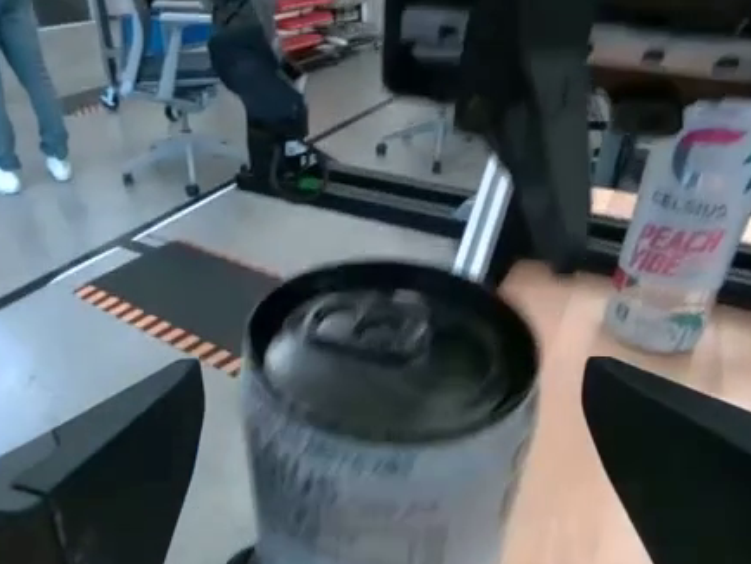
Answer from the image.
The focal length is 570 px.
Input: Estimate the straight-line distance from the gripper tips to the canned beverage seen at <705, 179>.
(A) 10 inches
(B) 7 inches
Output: A
